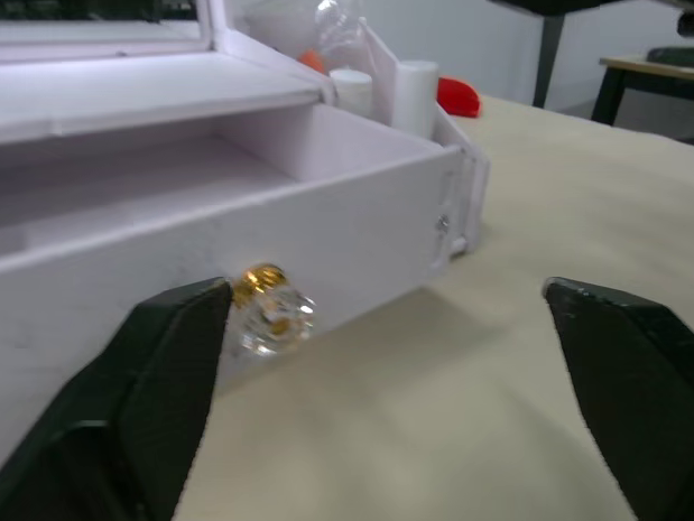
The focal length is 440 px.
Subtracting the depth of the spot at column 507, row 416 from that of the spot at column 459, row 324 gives 5.5 centimetres.
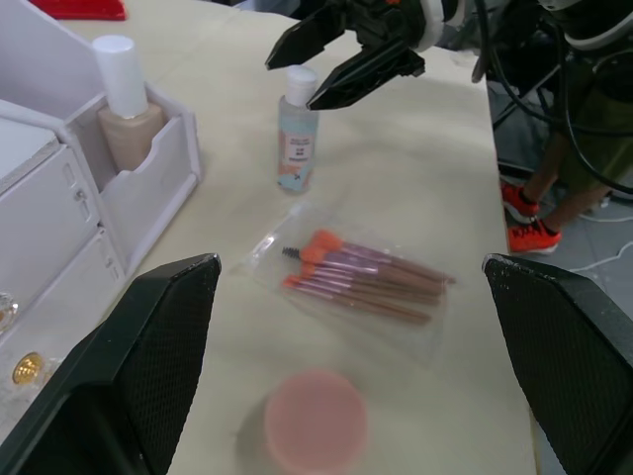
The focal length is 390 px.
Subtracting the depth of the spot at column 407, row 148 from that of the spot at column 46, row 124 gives -24.1 centimetres.
